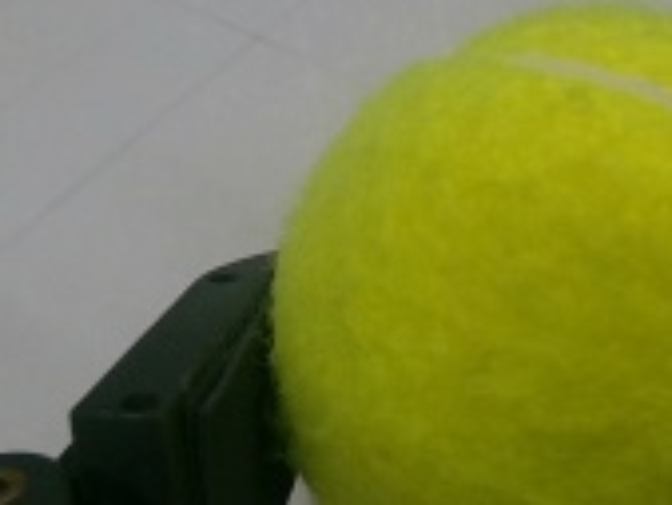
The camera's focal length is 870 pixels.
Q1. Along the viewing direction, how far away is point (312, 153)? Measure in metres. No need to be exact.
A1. Around 0.18 m

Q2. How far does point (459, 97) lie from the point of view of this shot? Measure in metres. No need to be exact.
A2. Around 0.06 m

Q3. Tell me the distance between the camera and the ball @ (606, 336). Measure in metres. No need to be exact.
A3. Around 0.05 m

